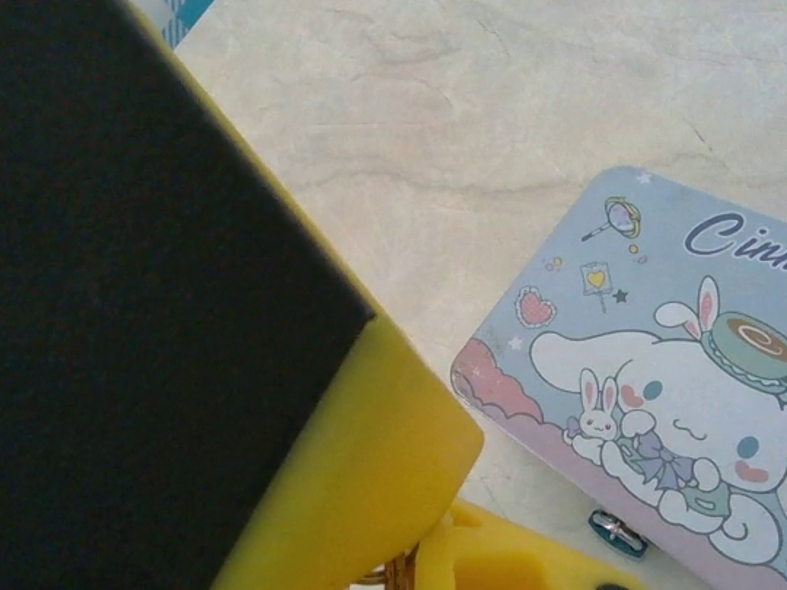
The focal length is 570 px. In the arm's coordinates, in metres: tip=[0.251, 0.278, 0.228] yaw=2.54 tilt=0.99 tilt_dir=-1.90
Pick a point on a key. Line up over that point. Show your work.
Key: pixel (398, 586)
Going straight down, the gripper lands at: (374, 525)
Gap right in the picture ≈ 0.011 m
Gap up in the picture ≈ -0.009 m
Picture right, in the arm's axes = (cos(yaw), sin(yaw)) = (cos(2.54), sin(2.54)) = (-0.824, 0.566)
Picture up, in the arm's axes = (-sin(yaw), cos(yaw)) = (-0.566, -0.824)
Move = gap right * picture right + gap up * picture up = 0.011 * (-0.824, 0.566) + (-0.009) * (-0.566, -0.824) = (-0.004, 0.014) m
New position = tip + move = (0.251, 0.278) + (-0.004, 0.014) = (0.247, 0.292) m
Length of the move = sqrt((-0.004)^2 + 0.014^2) = 0.015 m
Lined up before moving (within 0.02 m)? 0.015 < 0.02, so yes
